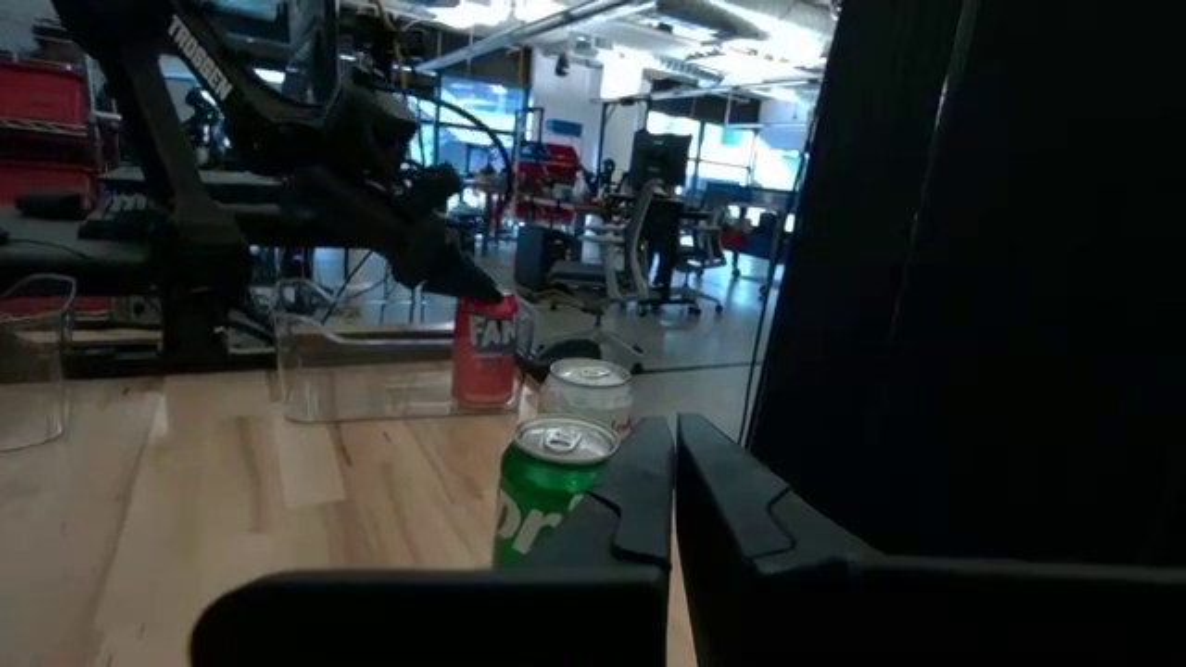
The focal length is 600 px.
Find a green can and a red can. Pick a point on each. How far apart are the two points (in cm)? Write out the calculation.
Green can: pixel (562, 447), depth: about 29.5 cm
Red can: pixel (484, 325), depth: about 60.3 cm
Difference across the image: about 11.7 cm
Depth difference = 60.3 - 29.5 = 30.8 cm
Straight-line distance = sqrt(difference across the image^2 + depth difference^2) = sqrt(11.7^2 + 30.8^2) = 32.9 cm
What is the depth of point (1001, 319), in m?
1.089
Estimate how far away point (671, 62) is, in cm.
502.6
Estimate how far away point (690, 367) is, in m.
3.525
